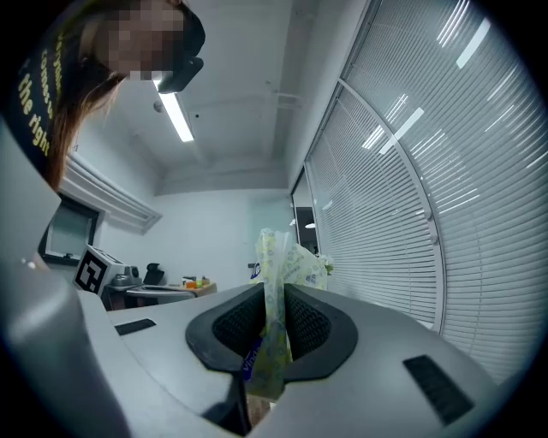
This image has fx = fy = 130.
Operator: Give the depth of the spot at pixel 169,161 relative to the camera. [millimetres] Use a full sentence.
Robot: From where the picture was taken, the spot at pixel 169,161 is about 2543 millimetres away.
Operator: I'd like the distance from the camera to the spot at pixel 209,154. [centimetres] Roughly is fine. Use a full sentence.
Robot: The range from the camera to the spot at pixel 209,154 is 272 centimetres.
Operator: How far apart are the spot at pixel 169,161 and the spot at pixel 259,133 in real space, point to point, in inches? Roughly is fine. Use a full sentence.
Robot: The straight-line distance between the spot at pixel 169,161 and the spot at pixel 259,133 is 91 inches.
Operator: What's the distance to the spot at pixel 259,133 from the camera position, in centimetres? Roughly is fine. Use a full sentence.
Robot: From the viewpoint of this photo, the spot at pixel 259,133 is 244 centimetres away.
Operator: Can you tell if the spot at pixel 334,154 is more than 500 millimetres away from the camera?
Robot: Yes
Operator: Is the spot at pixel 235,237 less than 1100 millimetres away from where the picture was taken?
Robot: No
